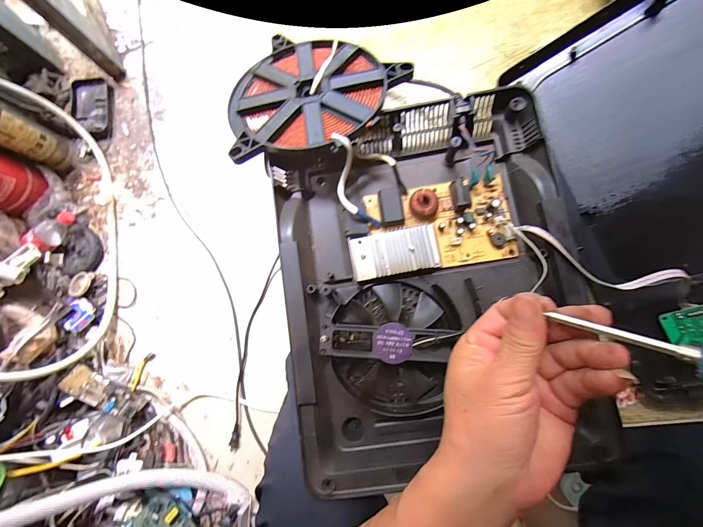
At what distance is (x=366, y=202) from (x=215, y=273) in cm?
62.6

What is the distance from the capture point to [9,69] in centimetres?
85.1

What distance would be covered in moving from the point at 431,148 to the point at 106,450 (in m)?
0.973

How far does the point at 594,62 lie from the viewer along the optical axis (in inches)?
12.53

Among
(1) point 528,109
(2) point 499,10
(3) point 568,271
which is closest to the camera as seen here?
(3) point 568,271

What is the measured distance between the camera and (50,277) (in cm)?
83.3

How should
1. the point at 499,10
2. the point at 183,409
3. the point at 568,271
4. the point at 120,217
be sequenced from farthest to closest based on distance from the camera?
the point at 120,217 > the point at 183,409 > the point at 499,10 > the point at 568,271

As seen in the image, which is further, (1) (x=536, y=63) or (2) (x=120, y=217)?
(2) (x=120, y=217)

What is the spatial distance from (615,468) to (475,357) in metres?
0.247

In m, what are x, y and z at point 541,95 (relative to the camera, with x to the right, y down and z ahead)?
(0.204, -0.181, 0.340)

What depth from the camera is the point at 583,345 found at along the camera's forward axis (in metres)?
0.182

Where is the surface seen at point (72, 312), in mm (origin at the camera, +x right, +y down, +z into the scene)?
(-709, 126, 805)

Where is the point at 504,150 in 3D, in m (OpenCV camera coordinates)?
(0.163, -0.120, 0.338)

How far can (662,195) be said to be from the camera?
299mm

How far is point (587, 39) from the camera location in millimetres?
314

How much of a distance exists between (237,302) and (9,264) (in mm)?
489

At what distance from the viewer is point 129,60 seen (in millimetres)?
945

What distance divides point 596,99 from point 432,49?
0.187 m

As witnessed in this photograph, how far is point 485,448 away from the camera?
0.190 meters

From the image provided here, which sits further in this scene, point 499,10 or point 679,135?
point 499,10

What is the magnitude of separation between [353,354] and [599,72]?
372 mm

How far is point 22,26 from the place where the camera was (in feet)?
2.863
